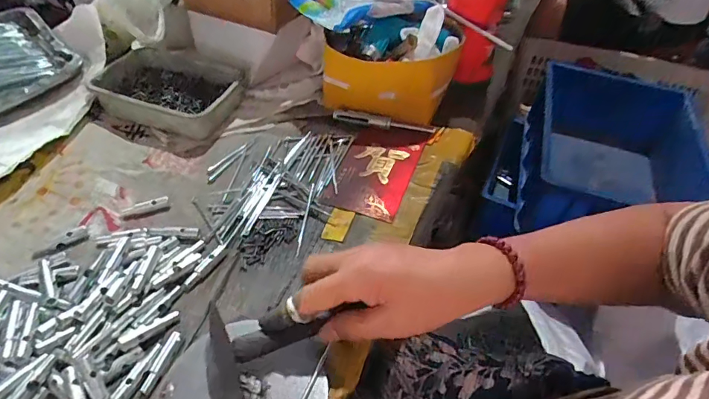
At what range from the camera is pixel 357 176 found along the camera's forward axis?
522mm

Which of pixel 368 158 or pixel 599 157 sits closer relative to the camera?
pixel 368 158

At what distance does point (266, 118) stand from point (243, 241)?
0.216m

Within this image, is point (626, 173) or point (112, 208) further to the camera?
point (626, 173)

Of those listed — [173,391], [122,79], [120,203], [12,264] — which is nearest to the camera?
[173,391]

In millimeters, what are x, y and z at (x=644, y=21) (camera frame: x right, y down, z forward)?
(968, -595, 1447)

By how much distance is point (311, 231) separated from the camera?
0.463 meters

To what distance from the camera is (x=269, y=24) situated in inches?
22.53

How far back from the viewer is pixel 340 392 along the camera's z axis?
0.346 meters

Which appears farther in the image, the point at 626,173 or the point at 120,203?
the point at 626,173

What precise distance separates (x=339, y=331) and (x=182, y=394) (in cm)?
13.1

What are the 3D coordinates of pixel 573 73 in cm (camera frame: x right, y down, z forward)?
(53.1, -30.6, 105.0)

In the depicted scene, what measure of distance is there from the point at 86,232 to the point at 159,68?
298mm

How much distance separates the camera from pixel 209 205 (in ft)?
1.580

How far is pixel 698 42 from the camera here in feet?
5.323

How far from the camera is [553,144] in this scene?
42.25 inches

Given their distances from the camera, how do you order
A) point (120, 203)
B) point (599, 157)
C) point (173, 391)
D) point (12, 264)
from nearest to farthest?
point (173, 391) < point (12, 264) < point (120, 203) < point (599, 157)

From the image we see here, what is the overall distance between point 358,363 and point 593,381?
1.082ft

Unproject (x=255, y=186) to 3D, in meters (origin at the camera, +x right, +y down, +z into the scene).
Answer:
(-0.113, -0.015, 0.492)

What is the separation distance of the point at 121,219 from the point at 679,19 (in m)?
1.770

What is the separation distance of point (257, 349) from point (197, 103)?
15.04 inches

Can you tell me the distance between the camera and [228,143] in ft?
1.860

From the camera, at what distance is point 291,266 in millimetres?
430
